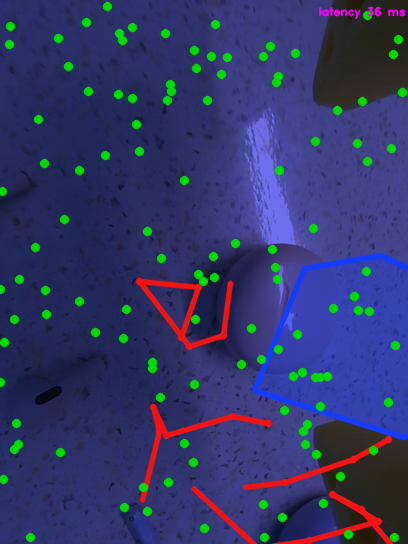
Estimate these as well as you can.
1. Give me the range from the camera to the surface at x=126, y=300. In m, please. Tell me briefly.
Around 0.120m.
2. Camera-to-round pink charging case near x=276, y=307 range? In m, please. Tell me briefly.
Depth: 0.116m.
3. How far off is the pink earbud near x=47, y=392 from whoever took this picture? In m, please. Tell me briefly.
That's 0.102m.
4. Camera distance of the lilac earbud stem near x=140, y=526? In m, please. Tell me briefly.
The camera is 0.125m from the lilac earbud stem near x=140, y=526.
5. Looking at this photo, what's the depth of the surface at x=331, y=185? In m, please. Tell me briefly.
Roughly 0.141m from the viewpoint.
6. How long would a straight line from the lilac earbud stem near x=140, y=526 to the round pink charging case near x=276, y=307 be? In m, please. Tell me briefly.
That's roughly 0.098m.
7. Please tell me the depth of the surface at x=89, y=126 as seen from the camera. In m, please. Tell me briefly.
The depth is 0.110m.
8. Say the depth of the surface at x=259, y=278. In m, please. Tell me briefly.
About 0.119m from the camera.
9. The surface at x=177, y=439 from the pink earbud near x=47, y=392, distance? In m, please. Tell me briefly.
I'd say 0.056m.
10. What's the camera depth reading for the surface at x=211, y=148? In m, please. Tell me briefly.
Depth: 0.124m.
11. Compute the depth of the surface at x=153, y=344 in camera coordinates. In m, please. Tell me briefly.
0.124m or so.
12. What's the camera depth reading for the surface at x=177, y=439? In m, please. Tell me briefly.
It's 0.131m away.
